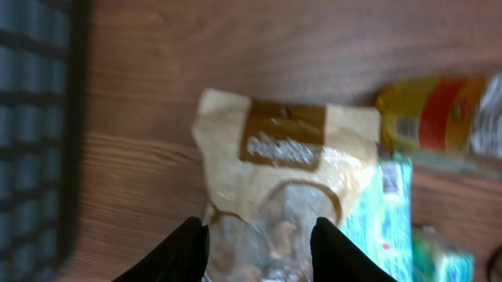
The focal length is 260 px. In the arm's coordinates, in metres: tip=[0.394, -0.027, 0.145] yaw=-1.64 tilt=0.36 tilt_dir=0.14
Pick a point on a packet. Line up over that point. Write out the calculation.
Packet: at (290, 157)
Spot straight below the gripper: (261, 167)
Gap right in the image ≈ 0.023 m
Gap up in the image ≈ 0.009 m
Image right, in the arm's axes = (cos(yaw), sin(yaw)) = (cos(-1.64), sin(-1.64)) = (-0.069, -0.998)
Image up, in the arm's axes = (-sin(yaw), cos(yaw)) = (0.998, -0.069)
Move = gap right × image right + gap up × image up = 0.023 × (-0.069, -0.998) + 0.009 × (0.998, -0.069) = (0.007, -0.024) m
Goal = tip + move = (0.394, -0.027) + (0.007, -0.024) = (0.401, -0.051) m
Distance to move = √(0.007² + (-0.024)²) = 0.025 m
Lined up to begin with (within 0.02 m)? 0.025 ≥ 0.02, so no
